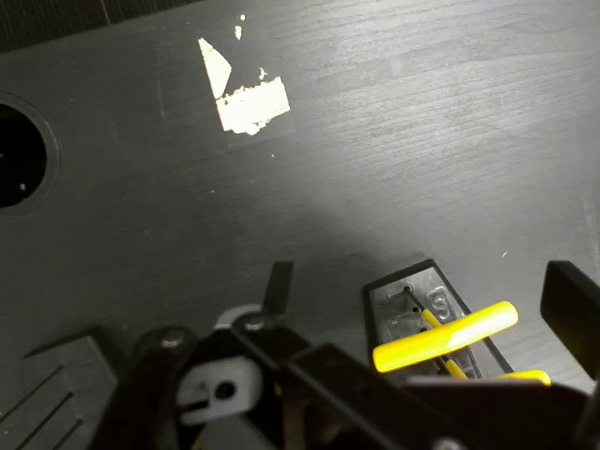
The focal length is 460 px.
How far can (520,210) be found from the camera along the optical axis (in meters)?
0.337

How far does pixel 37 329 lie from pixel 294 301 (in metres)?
0.184

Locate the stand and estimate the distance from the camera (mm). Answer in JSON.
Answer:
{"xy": [385, 290], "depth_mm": 333}

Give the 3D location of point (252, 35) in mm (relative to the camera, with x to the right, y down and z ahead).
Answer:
(-33, -133, 324)

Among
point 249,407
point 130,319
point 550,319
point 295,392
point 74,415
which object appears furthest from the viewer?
point 130,319

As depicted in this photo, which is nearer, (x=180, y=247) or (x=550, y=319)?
(x=550, y=319)

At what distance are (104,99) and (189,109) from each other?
2.27 inches

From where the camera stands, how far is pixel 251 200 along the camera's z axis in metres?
0.335

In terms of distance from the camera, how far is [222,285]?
341 millimetres

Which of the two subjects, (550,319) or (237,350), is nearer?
(237,350)

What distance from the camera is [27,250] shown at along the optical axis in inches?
13.27

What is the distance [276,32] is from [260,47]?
1.5 centimetres

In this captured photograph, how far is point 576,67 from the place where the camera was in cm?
32.6

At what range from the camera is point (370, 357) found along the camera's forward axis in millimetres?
346

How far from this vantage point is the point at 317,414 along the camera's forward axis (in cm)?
8.9

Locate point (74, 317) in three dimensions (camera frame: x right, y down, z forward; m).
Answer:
(-0.162, 0.066, 0.342)

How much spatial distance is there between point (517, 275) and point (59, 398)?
33.6cm

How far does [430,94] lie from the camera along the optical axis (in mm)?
328
